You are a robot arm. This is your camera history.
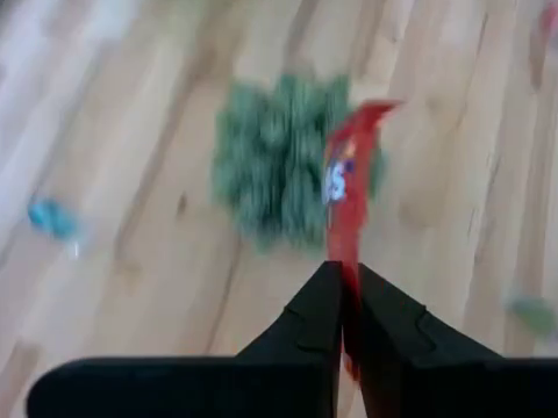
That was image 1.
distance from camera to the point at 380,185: 39.4 centimeters
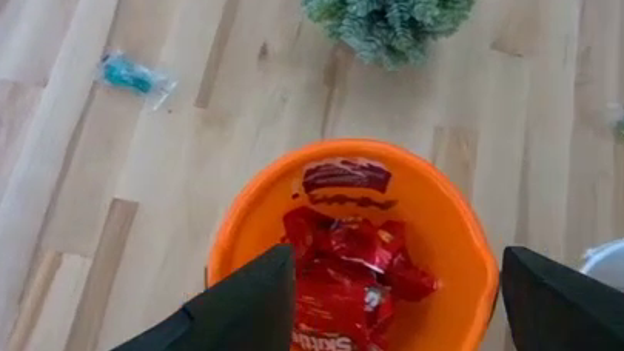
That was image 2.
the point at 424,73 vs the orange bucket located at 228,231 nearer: The orange bucket located at 228,231
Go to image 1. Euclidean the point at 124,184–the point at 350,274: 34.9 centimeters
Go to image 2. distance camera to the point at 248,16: 48.8 centimeters
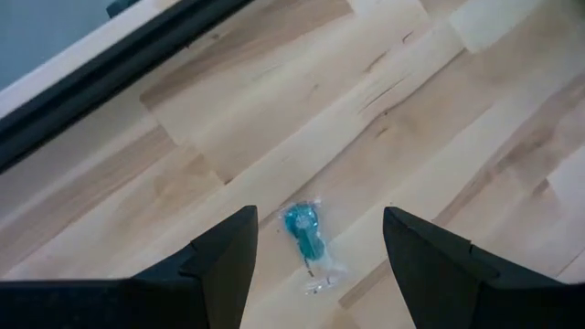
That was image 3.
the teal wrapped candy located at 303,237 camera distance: 22.8 centimeters
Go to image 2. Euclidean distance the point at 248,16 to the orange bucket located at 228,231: 26.7 centimeters
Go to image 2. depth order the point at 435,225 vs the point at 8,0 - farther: The point at 8,0
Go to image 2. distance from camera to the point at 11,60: 47.1 centimeters
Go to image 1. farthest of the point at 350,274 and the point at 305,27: The point at 305,27
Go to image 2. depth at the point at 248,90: 46.7 centimeters
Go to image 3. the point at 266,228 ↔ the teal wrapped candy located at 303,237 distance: 3.0 centimeters
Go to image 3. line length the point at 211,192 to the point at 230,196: 1.4 centimeters
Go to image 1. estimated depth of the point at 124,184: 39.4 centimeters
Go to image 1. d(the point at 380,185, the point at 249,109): 17.7 centimeters
